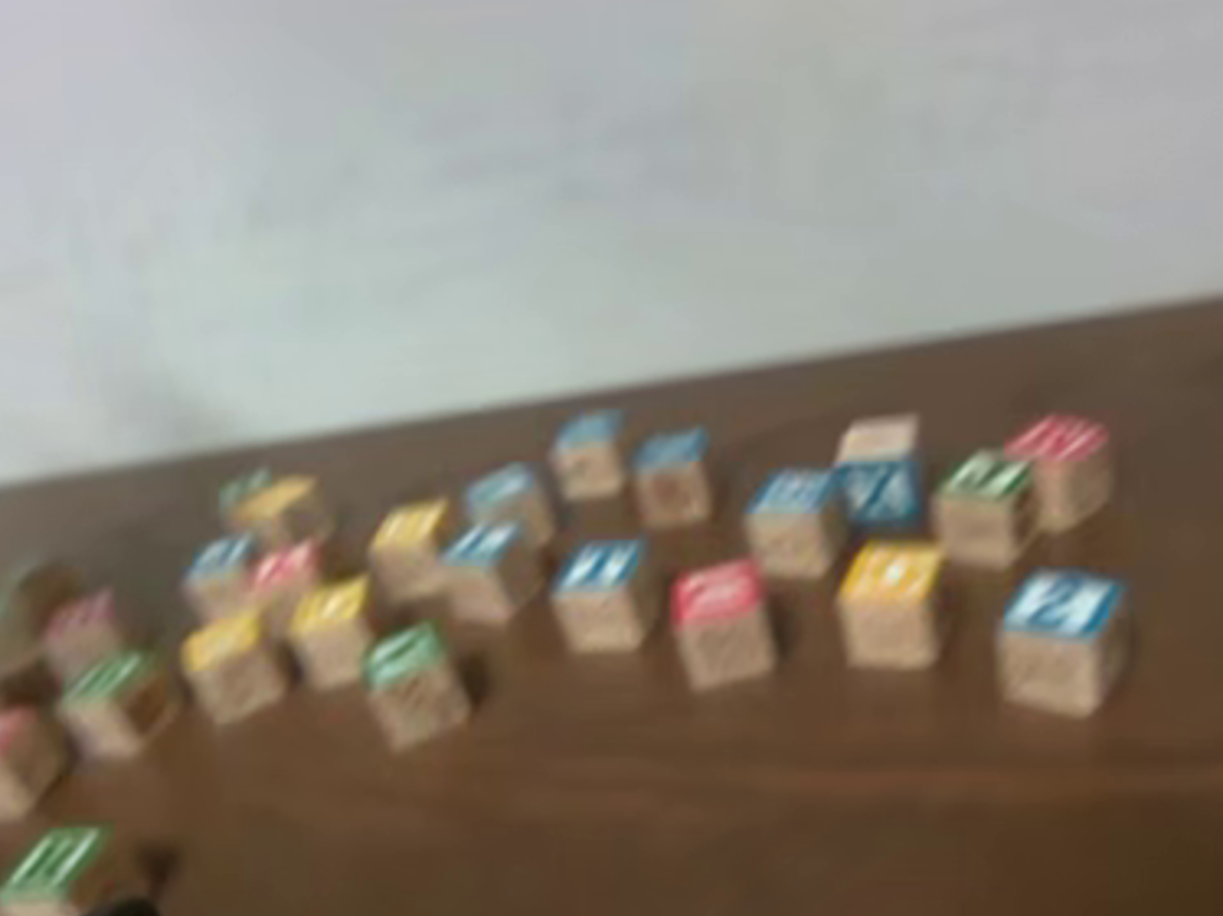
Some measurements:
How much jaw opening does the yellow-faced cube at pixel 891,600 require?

0.033 metres

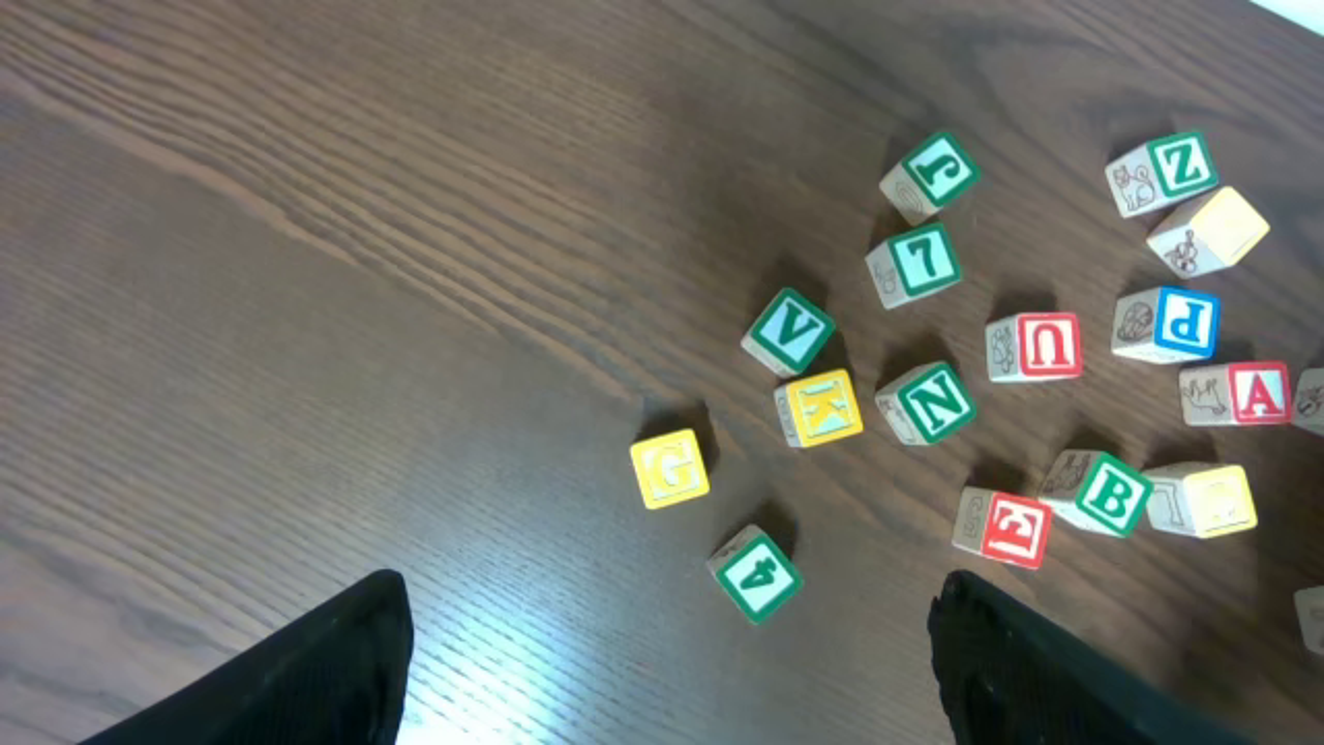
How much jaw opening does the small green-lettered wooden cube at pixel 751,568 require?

0.030 metres

